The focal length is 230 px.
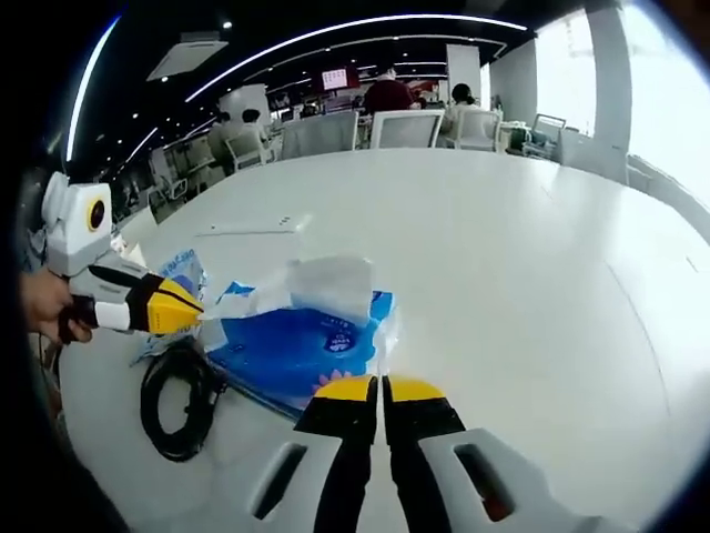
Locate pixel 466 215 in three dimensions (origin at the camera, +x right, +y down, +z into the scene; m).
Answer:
(0.138, -0.081, 0.332)

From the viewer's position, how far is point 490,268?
0.237m

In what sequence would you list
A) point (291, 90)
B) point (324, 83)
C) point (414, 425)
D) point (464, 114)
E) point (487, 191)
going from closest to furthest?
1. point (414, 425)
2. point (487, 191)
3. point (464, 114)
4. point (324, 83)
5. point (291, 90)

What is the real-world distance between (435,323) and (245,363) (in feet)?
0.505

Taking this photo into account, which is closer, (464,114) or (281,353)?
(281,353)

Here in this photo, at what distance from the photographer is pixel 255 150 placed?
2573 millimetres

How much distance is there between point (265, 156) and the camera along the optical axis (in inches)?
108.01

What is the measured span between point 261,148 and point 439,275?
332.7 cm

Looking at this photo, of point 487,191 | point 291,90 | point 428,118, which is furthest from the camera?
point 291,90

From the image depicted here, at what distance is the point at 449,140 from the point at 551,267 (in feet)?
7.599

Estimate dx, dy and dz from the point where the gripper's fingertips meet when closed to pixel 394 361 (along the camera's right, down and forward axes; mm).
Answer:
(3, 14, 40)

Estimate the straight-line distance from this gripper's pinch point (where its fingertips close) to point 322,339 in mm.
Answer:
48

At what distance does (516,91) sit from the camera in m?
2.660

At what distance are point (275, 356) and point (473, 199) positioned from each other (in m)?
0.384

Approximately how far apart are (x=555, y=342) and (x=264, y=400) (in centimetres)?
23.9

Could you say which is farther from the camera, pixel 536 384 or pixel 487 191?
pixel 487 191

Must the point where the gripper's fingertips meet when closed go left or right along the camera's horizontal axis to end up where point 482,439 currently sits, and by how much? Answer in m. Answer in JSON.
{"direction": "right", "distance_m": 0.021}

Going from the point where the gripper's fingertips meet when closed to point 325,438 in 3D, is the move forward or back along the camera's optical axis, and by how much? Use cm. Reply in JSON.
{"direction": "back", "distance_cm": 7.0}

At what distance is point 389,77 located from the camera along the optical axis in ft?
7.070

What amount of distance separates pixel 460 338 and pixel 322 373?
11.1 cm

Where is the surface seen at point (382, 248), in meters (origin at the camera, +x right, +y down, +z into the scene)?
(0.008, -0.025, 0.285)

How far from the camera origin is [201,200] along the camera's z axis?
2.174 feet

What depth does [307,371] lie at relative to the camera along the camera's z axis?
13.2 centimetres

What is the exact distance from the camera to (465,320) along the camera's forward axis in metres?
0.189

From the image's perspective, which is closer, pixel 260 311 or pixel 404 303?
pixel 260 311

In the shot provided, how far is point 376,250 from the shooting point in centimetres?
28.1

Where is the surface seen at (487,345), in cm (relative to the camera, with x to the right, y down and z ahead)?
(9.0, 6.2, 16.7)
